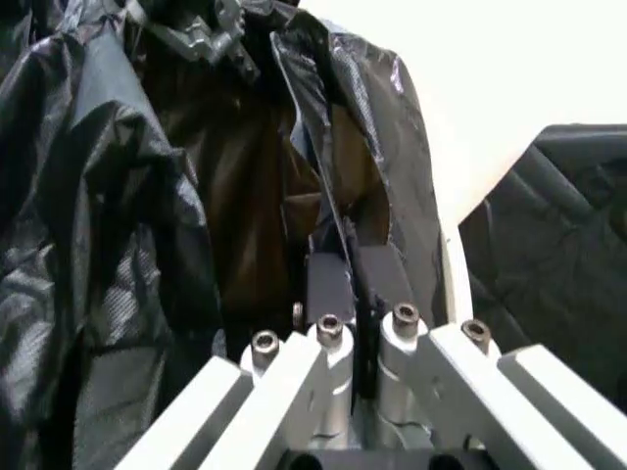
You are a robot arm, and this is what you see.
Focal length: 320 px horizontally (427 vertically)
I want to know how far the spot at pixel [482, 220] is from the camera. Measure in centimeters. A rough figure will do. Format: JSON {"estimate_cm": 36}
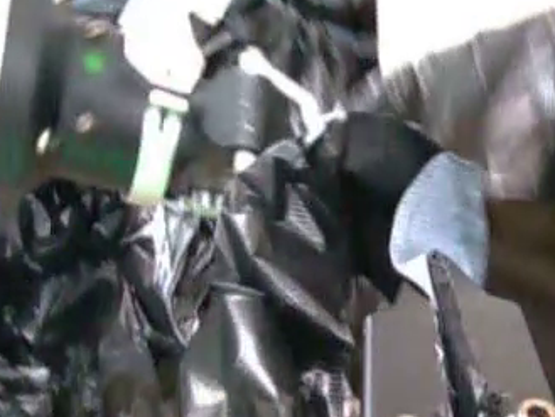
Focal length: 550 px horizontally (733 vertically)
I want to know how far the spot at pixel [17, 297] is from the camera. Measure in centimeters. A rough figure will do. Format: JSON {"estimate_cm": 79}
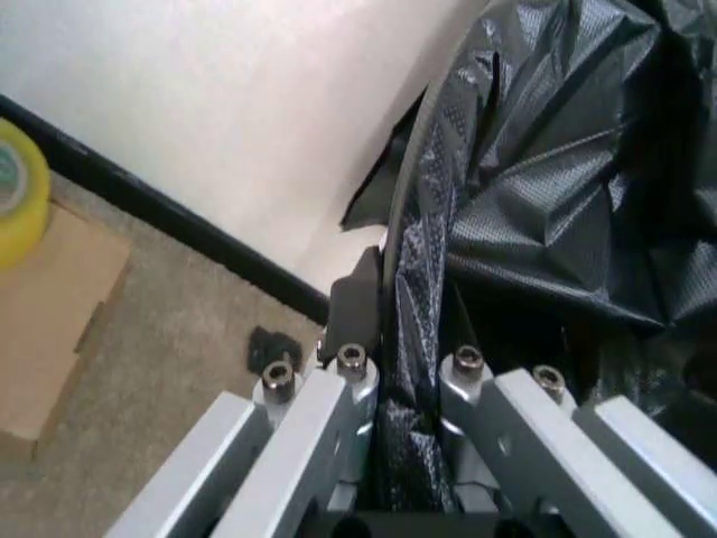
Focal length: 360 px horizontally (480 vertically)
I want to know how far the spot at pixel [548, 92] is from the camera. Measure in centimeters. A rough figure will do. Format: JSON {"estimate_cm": 13}
